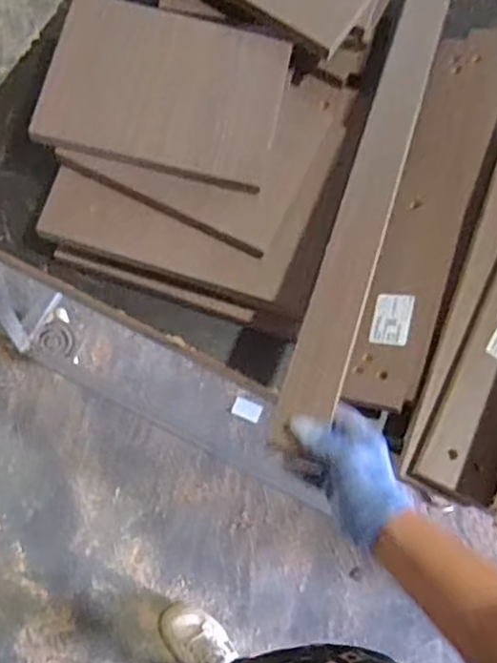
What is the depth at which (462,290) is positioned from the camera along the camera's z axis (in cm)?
72.6

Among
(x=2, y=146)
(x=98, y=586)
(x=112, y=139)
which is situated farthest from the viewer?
(x=98, y=586)

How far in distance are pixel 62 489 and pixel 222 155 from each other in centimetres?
77.3

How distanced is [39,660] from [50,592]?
0.380 ft

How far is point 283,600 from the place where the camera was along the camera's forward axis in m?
1.198

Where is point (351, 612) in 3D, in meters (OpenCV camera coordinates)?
(0.188, 0.516, 1.189)

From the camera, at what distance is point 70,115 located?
701mm

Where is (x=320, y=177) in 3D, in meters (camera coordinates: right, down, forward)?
(0.075, -0.159, 0.736)

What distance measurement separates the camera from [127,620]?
3.823 ft

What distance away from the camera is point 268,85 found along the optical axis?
74.1 centimetres

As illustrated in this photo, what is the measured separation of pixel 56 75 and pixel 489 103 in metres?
0.490

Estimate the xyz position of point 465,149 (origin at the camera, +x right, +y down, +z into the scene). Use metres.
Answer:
(0.247, -0.204, 0.806)

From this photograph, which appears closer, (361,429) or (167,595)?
(361,429)

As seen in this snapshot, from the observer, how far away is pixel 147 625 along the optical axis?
1.161 meters

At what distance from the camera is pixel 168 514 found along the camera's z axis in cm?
122.9

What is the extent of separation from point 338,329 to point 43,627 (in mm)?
875

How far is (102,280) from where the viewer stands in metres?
0.727

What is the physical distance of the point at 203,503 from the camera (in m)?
1.237

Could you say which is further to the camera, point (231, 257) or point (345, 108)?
point (345, 108)

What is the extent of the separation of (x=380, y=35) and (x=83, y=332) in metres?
0.757

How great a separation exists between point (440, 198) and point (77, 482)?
0.822 metres

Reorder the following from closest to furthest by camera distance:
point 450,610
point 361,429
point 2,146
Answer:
1. point 450,610
2. point 361,429
3. point 2,146
